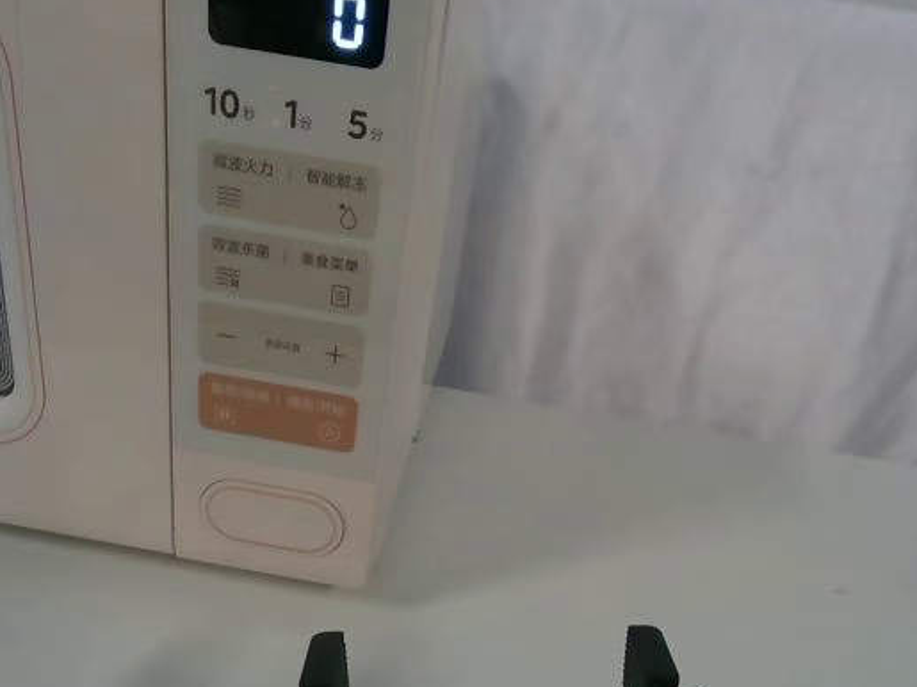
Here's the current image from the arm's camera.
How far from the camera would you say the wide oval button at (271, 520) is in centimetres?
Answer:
approx. 27.4 centimetres
